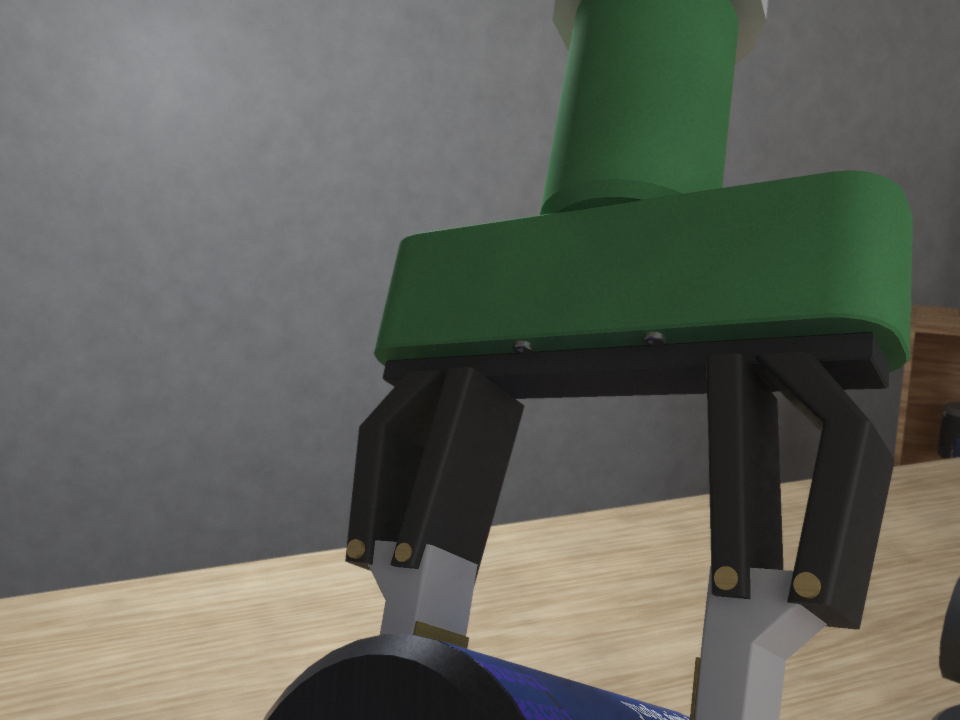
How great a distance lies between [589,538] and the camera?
95.2 cm

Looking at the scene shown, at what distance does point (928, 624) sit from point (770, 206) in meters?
0.706

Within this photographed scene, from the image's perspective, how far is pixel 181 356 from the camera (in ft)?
8.211

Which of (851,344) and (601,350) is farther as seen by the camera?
(601,350)

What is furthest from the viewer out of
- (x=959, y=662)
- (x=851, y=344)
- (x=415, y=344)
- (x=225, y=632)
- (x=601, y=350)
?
(x=225, y=632)

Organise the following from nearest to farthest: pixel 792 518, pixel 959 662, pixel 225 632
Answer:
1. pixel 959 662
2. pixel 225 632
3. pixel 792 518

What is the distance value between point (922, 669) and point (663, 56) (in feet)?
2.122

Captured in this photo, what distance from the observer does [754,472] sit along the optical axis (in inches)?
7.70

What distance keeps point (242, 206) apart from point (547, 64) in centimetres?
92.7

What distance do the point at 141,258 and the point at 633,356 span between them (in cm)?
238.2

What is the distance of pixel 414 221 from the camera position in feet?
8.631

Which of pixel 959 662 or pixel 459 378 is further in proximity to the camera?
pixel 959 662

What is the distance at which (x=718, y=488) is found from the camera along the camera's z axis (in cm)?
19.0

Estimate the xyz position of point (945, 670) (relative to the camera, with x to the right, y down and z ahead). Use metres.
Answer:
(0.278, 0.186, 0.571)

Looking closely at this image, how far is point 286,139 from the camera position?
246.6cm

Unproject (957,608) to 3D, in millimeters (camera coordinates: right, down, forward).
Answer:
(280, 146, 559)

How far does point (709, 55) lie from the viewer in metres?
0.243

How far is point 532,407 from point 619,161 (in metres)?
2.670

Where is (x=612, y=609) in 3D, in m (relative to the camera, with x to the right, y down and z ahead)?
(0.113, 0.213, 0.814)

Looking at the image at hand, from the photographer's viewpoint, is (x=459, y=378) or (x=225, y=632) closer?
(x=459, y=378)

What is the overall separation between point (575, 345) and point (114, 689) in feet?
1.987

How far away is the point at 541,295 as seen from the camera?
230 mm

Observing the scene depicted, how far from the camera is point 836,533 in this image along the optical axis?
176 mm
